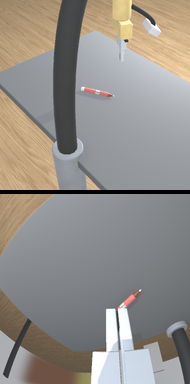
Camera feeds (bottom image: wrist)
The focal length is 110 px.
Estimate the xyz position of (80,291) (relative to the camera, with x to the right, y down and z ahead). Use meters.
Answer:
(-0.036, 0.005, 0.254)

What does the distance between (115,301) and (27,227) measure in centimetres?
26.6

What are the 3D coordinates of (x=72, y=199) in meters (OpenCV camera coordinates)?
(-0.044, -0.155, 0.139)

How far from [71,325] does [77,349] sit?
8.68 inches

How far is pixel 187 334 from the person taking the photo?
164.6 centimetres

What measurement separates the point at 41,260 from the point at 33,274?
0.047 metres

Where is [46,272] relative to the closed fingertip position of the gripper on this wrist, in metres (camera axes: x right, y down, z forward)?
(-0.138, -0.064, 0.108)

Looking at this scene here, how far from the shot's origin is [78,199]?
0.457 feet

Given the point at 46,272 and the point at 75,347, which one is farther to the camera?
the point at 75,347

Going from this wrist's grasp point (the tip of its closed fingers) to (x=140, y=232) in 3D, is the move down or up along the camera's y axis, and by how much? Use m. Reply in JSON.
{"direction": "up", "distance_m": 0.127}

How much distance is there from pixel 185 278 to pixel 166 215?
0.523ft

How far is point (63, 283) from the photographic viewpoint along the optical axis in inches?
9.70

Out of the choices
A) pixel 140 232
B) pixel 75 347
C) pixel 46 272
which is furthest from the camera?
pixel 75 347

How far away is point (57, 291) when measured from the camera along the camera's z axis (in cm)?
26.3

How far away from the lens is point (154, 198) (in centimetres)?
11.8

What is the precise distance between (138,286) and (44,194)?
3.524 ft

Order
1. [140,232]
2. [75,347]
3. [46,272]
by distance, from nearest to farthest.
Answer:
[140,232] < [46,272] < [75,347]

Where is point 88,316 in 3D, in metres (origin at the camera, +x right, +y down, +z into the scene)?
(-0.020, 0.079, 0.305)

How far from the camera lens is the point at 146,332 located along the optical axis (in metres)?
0.334

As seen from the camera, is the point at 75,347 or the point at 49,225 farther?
the point at 75,347

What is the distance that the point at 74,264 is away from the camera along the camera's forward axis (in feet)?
0.703

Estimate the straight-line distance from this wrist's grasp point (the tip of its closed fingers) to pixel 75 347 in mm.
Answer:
438

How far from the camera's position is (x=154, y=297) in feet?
0.787

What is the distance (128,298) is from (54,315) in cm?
23.4

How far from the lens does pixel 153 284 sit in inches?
8.63
